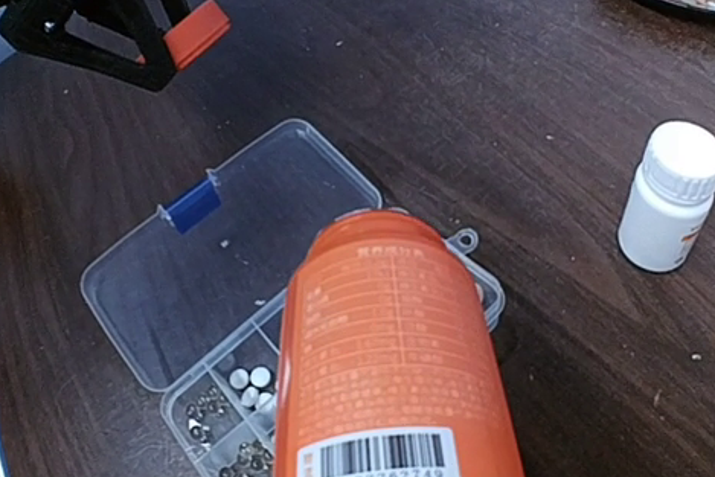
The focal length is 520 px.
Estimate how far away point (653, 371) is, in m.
0.176
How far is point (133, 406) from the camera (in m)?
0.195
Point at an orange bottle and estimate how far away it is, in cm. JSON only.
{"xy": [395, 392], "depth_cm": 8.8}
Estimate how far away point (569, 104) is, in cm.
26.5
